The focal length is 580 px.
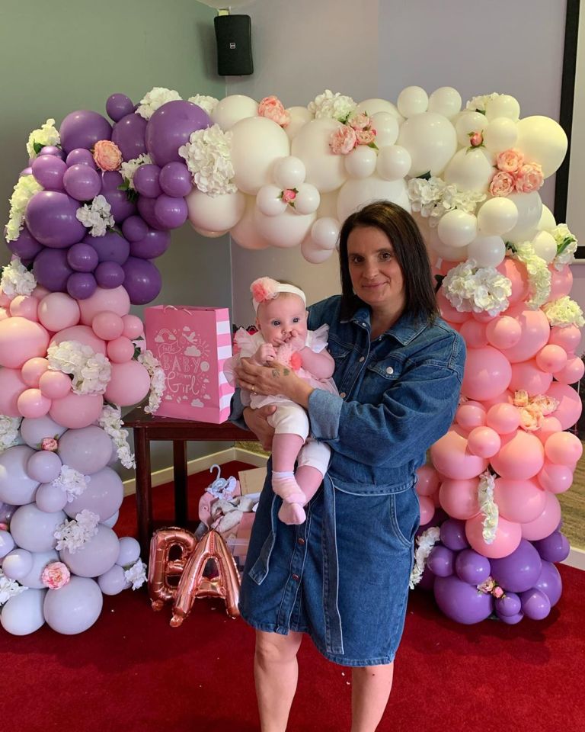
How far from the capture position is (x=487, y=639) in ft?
7.15

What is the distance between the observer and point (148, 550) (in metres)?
2.50

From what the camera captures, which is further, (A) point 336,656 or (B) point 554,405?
(B) point 554,405

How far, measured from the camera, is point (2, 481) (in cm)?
209

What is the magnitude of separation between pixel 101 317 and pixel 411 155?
1.20 meters

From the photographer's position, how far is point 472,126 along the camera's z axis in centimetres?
188

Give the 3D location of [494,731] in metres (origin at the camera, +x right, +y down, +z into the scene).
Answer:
(0.61, 1.11, 1.75)

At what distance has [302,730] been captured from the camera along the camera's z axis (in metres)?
1.74

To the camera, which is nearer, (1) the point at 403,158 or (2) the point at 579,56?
(1) the point at 403,158

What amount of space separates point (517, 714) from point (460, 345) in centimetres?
132

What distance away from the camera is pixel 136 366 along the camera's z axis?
2188mm

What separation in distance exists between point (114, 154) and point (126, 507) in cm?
209

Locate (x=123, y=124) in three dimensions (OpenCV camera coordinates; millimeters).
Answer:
(-595, -851, 2031)

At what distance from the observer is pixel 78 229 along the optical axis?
1976 millimetres

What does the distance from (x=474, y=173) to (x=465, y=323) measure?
20.6 inches

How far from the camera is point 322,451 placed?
1.27 m

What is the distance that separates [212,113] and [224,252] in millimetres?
1918

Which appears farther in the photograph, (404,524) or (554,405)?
(554,405)

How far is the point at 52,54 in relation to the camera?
289 centimetres

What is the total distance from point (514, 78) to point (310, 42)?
1.23 m

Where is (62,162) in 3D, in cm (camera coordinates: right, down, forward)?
(-81, -71, 202)

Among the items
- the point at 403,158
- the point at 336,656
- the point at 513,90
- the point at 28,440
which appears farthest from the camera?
the point at 513,90

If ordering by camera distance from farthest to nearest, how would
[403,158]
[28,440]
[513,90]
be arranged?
1. [513,90]
2. [28,440]
3. [403,158]
